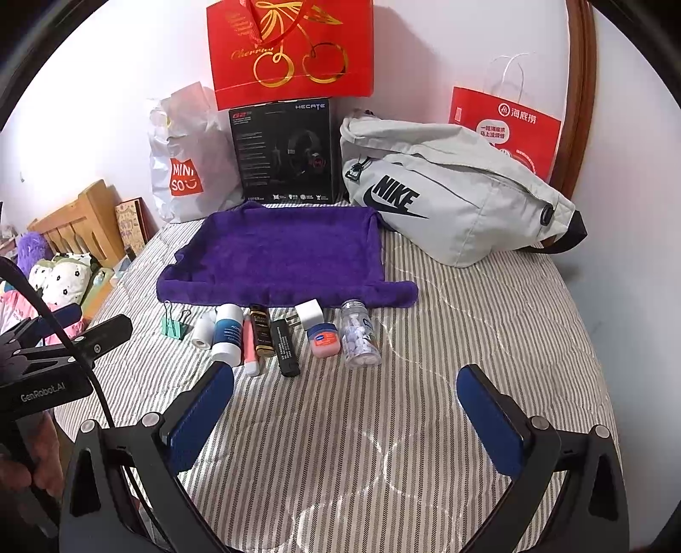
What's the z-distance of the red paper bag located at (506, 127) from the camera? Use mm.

356

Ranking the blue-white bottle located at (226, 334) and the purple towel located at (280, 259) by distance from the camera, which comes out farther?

purple towel

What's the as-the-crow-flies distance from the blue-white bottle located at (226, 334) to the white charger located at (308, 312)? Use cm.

10

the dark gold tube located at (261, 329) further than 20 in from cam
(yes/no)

No

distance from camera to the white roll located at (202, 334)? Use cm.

29

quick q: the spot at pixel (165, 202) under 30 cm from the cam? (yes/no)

No

